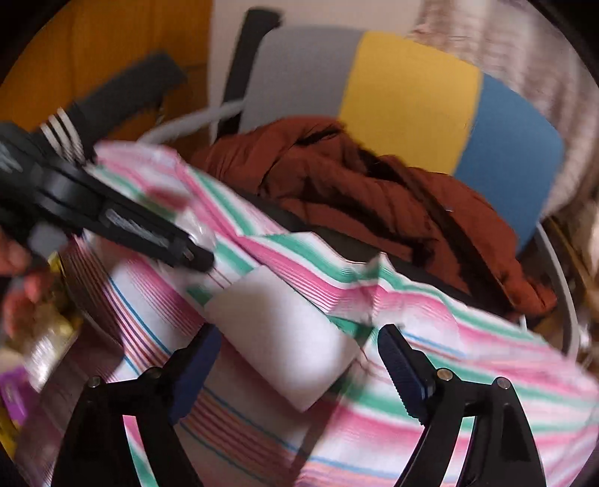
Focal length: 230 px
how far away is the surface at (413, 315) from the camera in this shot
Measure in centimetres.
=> The depth is 14.7 cm.
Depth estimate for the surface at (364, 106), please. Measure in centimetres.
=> Somewhere near 54.1 cm.
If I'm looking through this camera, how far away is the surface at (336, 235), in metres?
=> Estimated at 0.253 m.
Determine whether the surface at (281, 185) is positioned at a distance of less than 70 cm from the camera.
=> yes
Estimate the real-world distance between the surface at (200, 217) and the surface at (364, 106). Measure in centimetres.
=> I'd say 59.3 cm.
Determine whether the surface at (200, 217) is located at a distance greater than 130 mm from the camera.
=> yes
